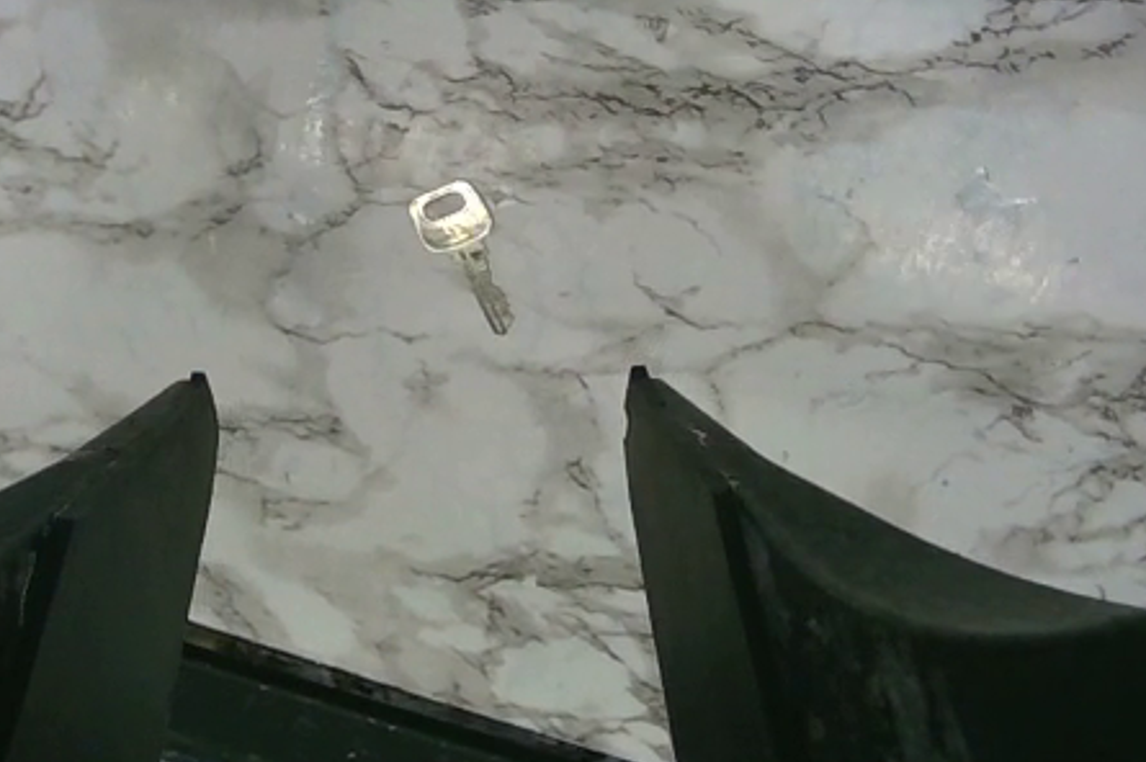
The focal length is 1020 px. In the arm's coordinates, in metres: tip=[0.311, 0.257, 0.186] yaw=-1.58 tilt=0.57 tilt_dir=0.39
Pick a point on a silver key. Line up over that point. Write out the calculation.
Silver key: pixel (449, 214)
Where the gripper would land: (574, 146)
Gap right in the picture ≈ -0.039 m
Gap up in the picture ≈ -0.024 m
Picture right, in the arm's axes = (cos(yaw), sin(yaw)) = (cos(-1.58), sin(-1.58)) = (-0.009, -1.000)
Picture up, in the arm's axes = (-sin(yaw), cos(yaw)) = (1.000, -0.009)
Move = gap right · picture right + gap up · picture up = -0.039 · (-0.009, -1.000) + (-0.024) · (1.000, -0.009) = (-0.024, 0.039) m
New position = tip + move = (0.311, 0.257) + (-0.024, 0.039) = (0.287, 0.296) m
Distance to move = √((-0.024)² + 0.039²) = 0.046 m
Lined up before moving (within 0.02 m)? 0.046 ≥ 0.02, so no
